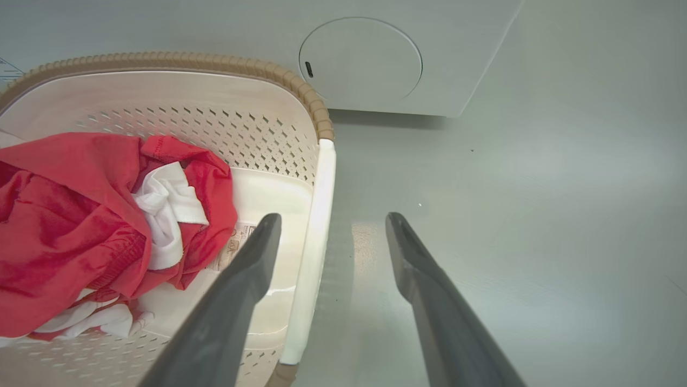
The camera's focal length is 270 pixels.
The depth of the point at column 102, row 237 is nineteen centimetres.
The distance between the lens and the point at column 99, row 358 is nineteen centimetres.
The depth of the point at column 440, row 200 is twenty-eight centimetres.
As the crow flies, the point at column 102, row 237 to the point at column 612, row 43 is fifty-six centimetres.
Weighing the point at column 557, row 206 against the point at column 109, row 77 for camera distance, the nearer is the point at column 109, row 77.
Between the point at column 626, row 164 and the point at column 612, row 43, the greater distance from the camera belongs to the point at column 612, row 43.
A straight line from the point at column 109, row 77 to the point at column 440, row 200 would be thirty-two centimetres long.
